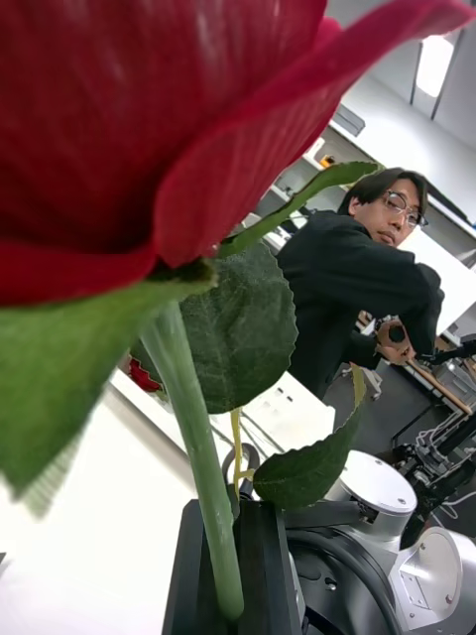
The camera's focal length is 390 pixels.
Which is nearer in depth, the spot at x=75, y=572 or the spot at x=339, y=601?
The spot at x=339, y=601
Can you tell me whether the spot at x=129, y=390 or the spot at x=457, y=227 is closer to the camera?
The spot at x=129, y=390
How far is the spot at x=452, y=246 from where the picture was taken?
15.9 feet
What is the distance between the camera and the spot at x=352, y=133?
16.0 feet
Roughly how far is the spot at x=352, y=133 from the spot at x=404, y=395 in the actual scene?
10.8 feet
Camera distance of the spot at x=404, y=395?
14.9 feet
